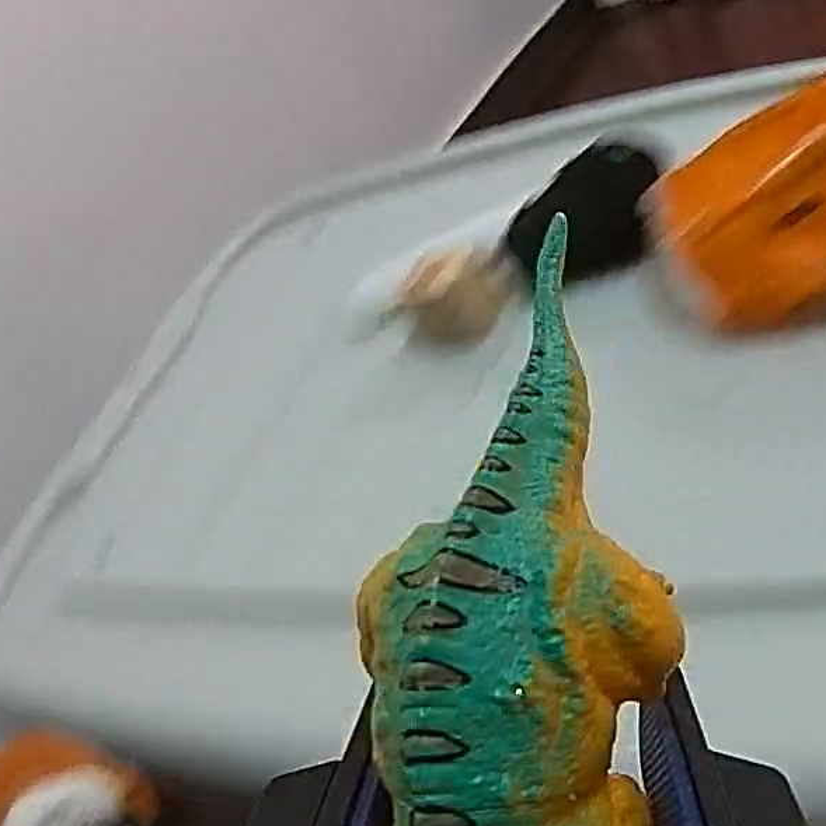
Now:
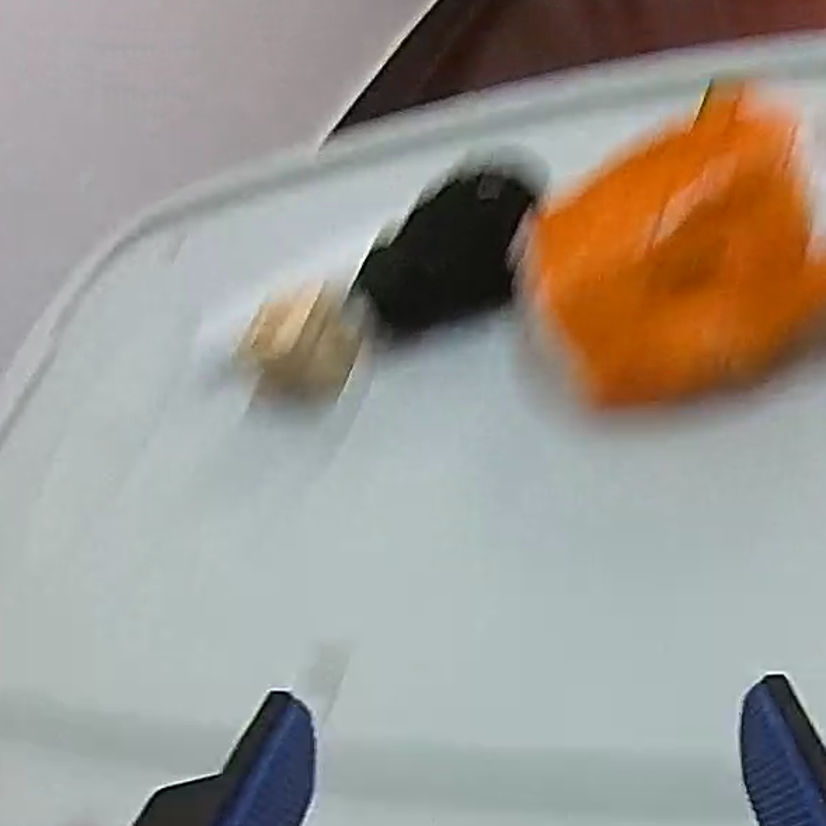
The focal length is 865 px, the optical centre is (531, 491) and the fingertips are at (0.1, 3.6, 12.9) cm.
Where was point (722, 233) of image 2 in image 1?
[821, 183]
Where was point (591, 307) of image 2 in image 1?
[717, 239]
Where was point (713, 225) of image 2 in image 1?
[813, 174]
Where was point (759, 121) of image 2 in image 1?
out of view
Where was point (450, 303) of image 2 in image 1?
[582, 265]
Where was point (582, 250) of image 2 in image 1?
[707, 198]
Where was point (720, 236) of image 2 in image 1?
[819, 185]
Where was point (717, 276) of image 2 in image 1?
[819, 210]
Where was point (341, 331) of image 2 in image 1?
[490, 283]
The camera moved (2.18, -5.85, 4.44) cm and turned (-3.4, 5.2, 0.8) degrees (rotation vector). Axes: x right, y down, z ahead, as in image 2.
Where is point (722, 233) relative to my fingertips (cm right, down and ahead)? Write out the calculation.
Match in image 1: (821, 183)
Lens distortion: too large to triangulate
Depth by eye ~ 25.5 cm
Right of the camera ~ 5.9 cm
Down from the camera ~ -8.0 cm
Offset = (right, down, depth) - fingertips = (5.9, -8.0, 25.5) - (0.1, 3.6, 12.9) = (5.8, -11.6, 12.6) cm
Between the fingers? no
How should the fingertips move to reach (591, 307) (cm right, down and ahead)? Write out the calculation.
Match in image 1: (717, 239)
Lens distortion: too large to triangulate
Depth by eye ~ 27.5 cm
Right of the camera = (x - centre x) * depth / focal length = (591 - 531) * 27.5 / 865 = 1.9 cm
Down from the camera = (y - centre y) * depth / focal length = (307 - 491) * 27.5 / 865 = -5.8 cm
Offset = (right, down, depth) - fingertips = (1.9, -5.8, 27.5) - (0.1, 3.6, 12.9) = (1.8, -9.4, 14.6) cm
Between the fingers? no
